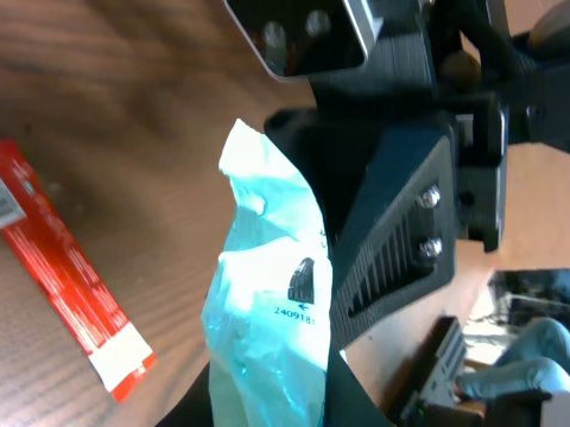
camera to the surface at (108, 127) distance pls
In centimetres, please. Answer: 24.5
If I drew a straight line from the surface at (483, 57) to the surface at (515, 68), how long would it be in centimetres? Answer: 1.4
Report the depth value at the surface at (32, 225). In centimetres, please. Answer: 19.7
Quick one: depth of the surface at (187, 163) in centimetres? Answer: 28.7
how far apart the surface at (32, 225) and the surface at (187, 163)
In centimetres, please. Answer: 11.7
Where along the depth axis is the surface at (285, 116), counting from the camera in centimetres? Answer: 17.9
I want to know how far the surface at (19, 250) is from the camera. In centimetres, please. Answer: 19.3
